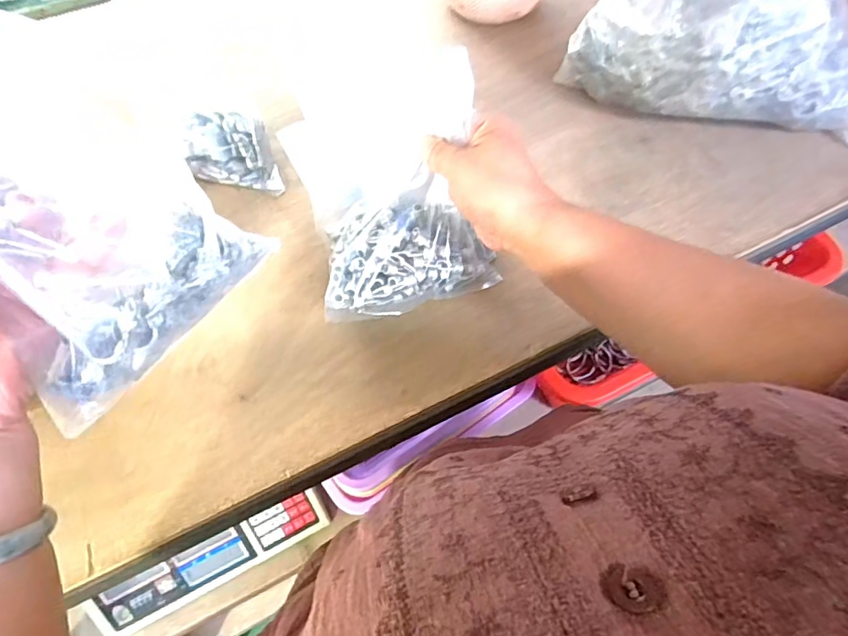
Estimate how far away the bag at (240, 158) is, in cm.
46.1
